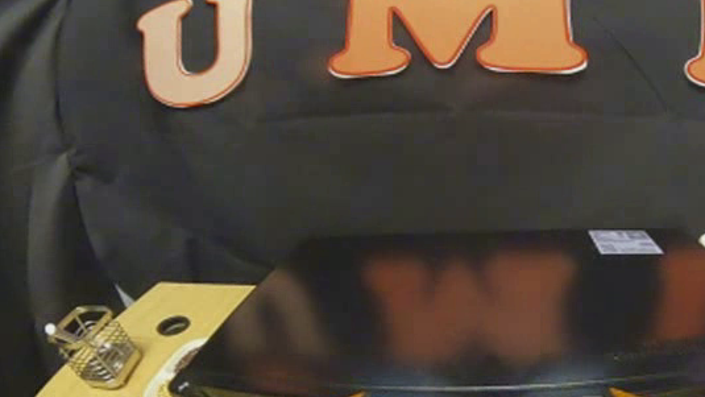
### Please tell me the depth of the point at (132, 255) as seen from the camera.
A. 178.0 cm
B. 89.0 cm
B. 89.0 cm

### Does the black toaster oven seen at (490, 318) or the point at (153, 228) sit farther from the camera?
A. the point at (153, 228)
B. the black toaster oven seen at (490, 318)
A. the point at (153, 228)

### How far are the black toaster oven seen at (490, 318) and the point at (153, 228) from each other?
A. 133.2 cm
B. 79.5 cm
B. 79.5 cm

### Tell me: the point at (285, 318) or the point at (442, 16), which is nearer the camera?
A. the point at (285, 318)
B. the point at (442, 16)
A. the point at (285, 318)

### Along the viewing direction, how far away is the point at (533, 197)?
A. 89.6 cm
B. 136.5 cm
C. 58.8 cm
C. 58.8 cm

### Work out how far the point at (623, 28) is from the camera's viewpoint.
A. 46.6 cm
B. 25.6 cm
A. 46.6 cm

### Along the viewing direction, how far away is the point at (493, 104)?
A. 95.1 cm
B. 33.1 cm
C. 56.1 cm
C. 56.1 cm

